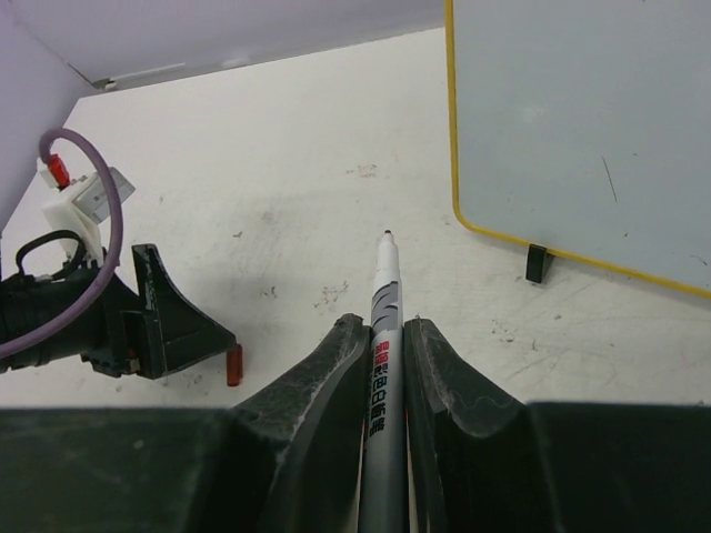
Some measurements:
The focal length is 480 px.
<question>Does the gap between the lens and the surface at (316, 361) exceed 5 cm? Write 1 for yes and 0 for no.</question>
<answer>1</answer>
<question>Of the surface at (404, 38) and the surface at (666, 40), which has the smaller depth?</question>
<answer>The surface at (666, 40).</answer>
<question>In three-dimensional space, how far apart are the surface at (666, 40) and the surface at (210, 39)? In cm, please.</question>
<answer>About 66.7 cm.</answer>
<question>distance camera the surface at (210, 39)
In cm, please.</question>
<answer>About 74.1 cm.</answer>
<question>Length of the straight line joining the surface at (671, 382) and the surface at (686, 370)? In cm, please.</question>
<answer>About 1.3 cm.</answer>
<question>Estimate the camera's range to the surface at (671, 382). In cm, please.</question>
<answer>About 30.5 cm.</answer>
